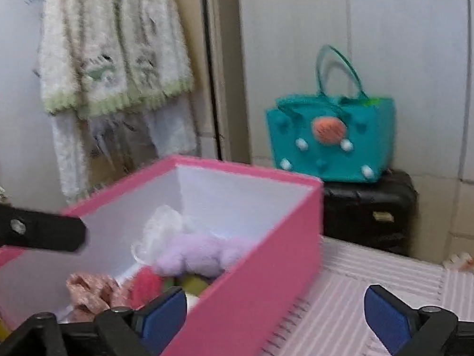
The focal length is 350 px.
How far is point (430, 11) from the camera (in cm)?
78.0
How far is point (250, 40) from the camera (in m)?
1.027
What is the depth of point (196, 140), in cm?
141.1
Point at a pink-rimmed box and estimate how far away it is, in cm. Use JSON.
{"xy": [273, 207], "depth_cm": 38.7}
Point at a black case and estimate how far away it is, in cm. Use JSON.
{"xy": [376, 214], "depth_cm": 88.1}
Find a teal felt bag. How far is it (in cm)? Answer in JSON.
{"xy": [326, 137], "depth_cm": 85.0}
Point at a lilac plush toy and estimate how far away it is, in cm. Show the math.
Location: (202, 255)
Edges: (202, 275), (203, 234)
Apparent size = √((203 − 202)² + (275 − 234)²) = 41 px
Actual size ≈ 3.7 cm
Depth = focal length × actual size ÷ apparent size = 350 × 3.7 ÷ 41 = 31.6 cm
